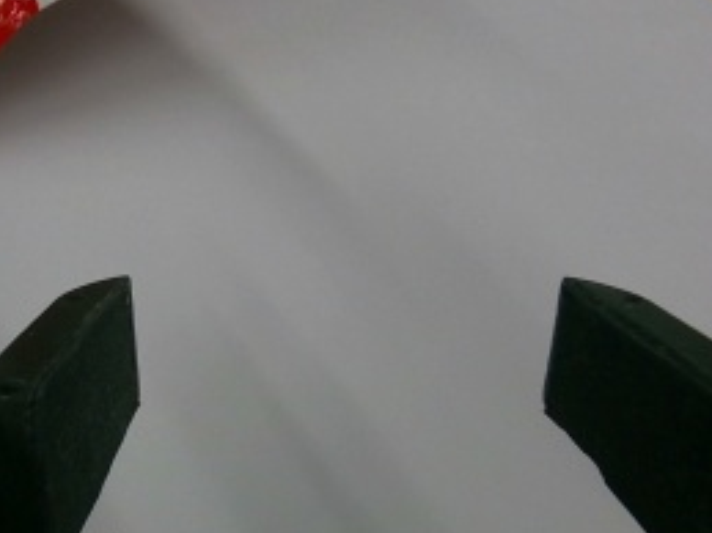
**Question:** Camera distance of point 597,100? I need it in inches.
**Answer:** 11.1

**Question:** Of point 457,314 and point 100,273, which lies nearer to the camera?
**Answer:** point 100,273

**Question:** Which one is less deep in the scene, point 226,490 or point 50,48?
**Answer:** point 226,490

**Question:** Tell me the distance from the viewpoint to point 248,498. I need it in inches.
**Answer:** 6.2

